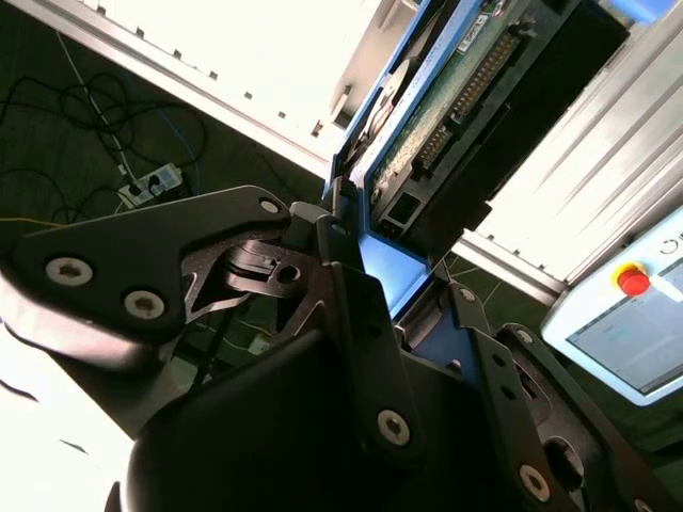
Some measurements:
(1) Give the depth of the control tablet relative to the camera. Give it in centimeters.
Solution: 50.4 centimetres
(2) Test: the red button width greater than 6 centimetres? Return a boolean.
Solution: false
